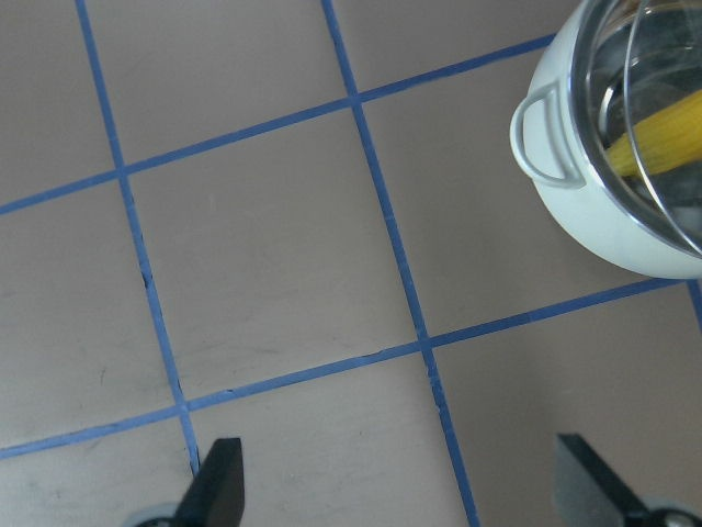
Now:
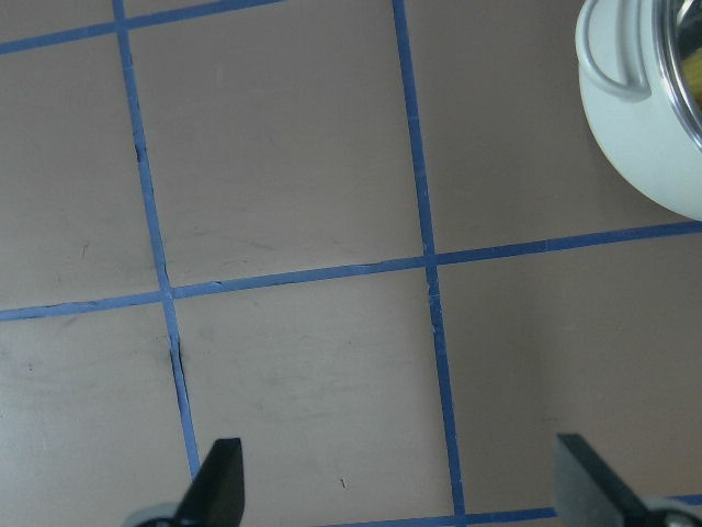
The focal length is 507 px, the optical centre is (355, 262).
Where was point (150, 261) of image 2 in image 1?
[165, 379]
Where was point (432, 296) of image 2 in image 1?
[432, 378]
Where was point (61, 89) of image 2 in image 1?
[73, 232]
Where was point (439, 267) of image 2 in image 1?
[434, 349]
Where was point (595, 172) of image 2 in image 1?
[562, 244]
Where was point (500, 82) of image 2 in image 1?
[463, 176]
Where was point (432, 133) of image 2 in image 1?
[409, 228]
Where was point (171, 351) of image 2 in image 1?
[191, 463]
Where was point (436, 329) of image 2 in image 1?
[440, 410]
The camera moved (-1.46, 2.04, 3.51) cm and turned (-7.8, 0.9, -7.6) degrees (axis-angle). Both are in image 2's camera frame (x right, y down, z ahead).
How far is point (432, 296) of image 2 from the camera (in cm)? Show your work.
Same point in image 1: (432, 378)
Lens distortion: small
With the camera's turn undone = (432, 378) rotated by (7.8, -0.9, 7.6) degrees = (411, 316)
Parallax in x = 411 - 432 = -21 px
Pixels from centre = 411 - 355 = 56 px
Depth = (focal length * move right - pixels from centre * move ahead) / parallax = (507 * (-1.46) - 56 * 3.51) / (-21) = (-740.22 - 196.56) / (-21) = -936.78 / (-21) = 44.6 cm
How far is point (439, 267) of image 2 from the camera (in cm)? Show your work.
Same point in image 1: (434, 349)
Lens distortion: small
With the camera's turn undone = (434, 349) rotated by (7.8, -0.9, 7.6) degrees = (417, 288)
Parallax in x = 417 - 439 = -22 px
Pixels from centre = 417 - 355 = 62 px
Depth = (focal length * move right - pixels from centre * move ahead) / parallax = (507 * (-1.46) - 62 * 3.51) / (-22) = (-740.22 - 217.62) / (-22) = -957.84 / (-22) = 43.5 cm
